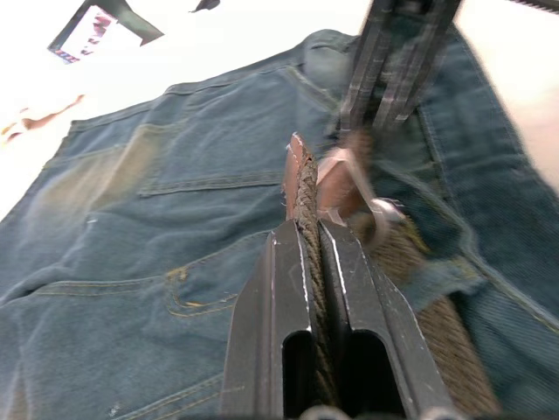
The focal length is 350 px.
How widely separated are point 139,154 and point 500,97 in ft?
0.996

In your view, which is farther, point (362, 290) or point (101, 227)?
point (101, 227)

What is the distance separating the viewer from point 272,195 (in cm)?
23.3

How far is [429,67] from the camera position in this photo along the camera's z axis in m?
0.148

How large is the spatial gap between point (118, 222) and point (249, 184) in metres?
0.115

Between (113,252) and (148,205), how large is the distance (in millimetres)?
48

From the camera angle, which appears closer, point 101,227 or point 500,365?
point 500,365

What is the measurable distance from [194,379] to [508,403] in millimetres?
138

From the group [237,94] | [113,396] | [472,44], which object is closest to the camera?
[113,396]

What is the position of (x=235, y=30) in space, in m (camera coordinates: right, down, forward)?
(-0.059, -0.237, 0.456)

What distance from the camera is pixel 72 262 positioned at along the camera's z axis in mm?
256

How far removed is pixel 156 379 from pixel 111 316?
0.190 ft

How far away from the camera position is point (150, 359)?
19.1 centimetres

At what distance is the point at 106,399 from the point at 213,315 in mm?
73

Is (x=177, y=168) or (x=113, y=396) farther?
(x=177, y=168)

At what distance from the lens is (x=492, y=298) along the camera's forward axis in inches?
5.24

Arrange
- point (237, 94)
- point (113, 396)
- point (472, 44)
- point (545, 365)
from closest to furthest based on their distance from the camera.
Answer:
point (545, 365), point (113, 396), point (472, 44), point (237, 94)

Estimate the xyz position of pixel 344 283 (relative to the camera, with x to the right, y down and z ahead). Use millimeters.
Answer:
(12, 14, 65)

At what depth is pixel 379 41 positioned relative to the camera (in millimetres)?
151

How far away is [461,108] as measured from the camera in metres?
0.207

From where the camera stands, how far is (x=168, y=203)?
27.3 centimetres

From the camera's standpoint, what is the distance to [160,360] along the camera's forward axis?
18.9cm

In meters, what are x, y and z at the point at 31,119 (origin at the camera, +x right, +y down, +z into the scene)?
(-0.379, -0.136, 0.519)
